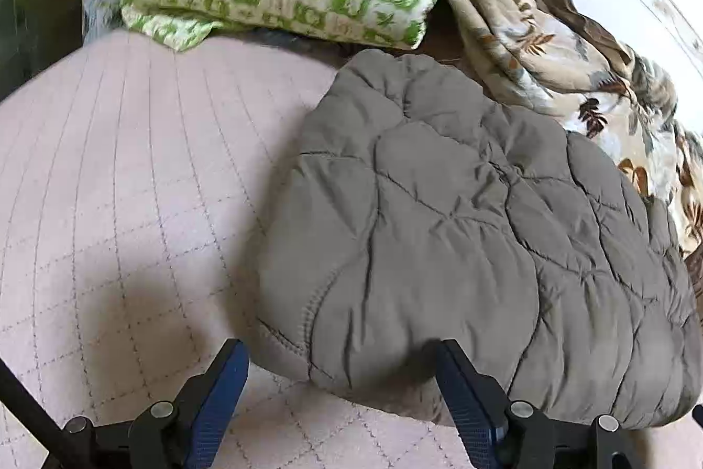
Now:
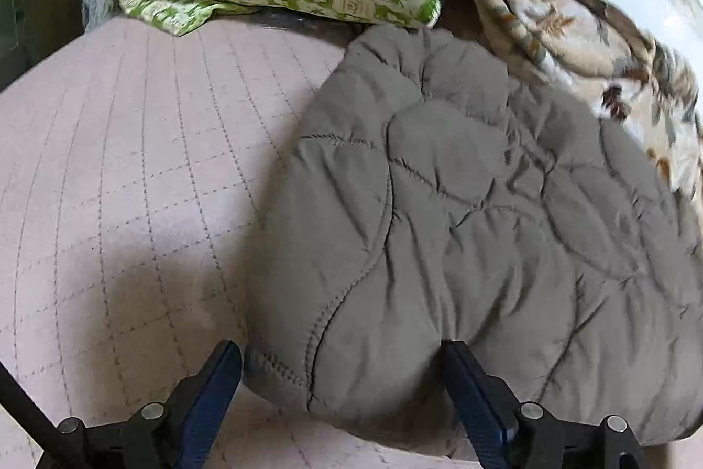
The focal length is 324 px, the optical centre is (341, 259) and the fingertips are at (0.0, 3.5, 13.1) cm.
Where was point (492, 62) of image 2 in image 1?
[468, 85]
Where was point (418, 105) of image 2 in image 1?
[400, 126]
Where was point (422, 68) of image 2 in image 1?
[405, 92]
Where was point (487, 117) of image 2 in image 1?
[461, 137]
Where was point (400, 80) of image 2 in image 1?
[385, 103]
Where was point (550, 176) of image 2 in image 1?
[514, 188]
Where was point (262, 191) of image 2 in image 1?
[262, 201]
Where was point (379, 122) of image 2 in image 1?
[366, 141]
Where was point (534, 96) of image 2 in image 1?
[506, 116]
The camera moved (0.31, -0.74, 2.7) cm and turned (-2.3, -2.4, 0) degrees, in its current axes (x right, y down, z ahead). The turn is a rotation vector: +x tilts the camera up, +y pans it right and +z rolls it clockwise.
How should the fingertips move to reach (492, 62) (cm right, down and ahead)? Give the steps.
In image 1: (468, 85)
Lens distortion: too large to triangulate
Depth ~ 18.8 cm
Right of the camera ~ 11.1 cm
Down from the camera ~ -14.6 cm
Offset = (right, down, depth) - fingertips = (11.1, -14.6, 18.8) - (0.0, 3.5, 13.1) = (11.1, -18.1, 5.7) cm
Is that point where the fingertips would close? no
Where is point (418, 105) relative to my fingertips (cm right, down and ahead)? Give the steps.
In image 1: (400, 126)
Lens distortion: too large to triangulate
Depth ~ 15.8 cm
Right of the camera ~ 4.2 cm
Down from the camera ~ -8.3 cm
Offset = (right, down, depth) - fingertips = (4.2, -8.3, 15.8) - (0.0, 3.5, 13.1) = (4.2, -11.8, 2.7) cm
Is that point where the fingertips would close? no
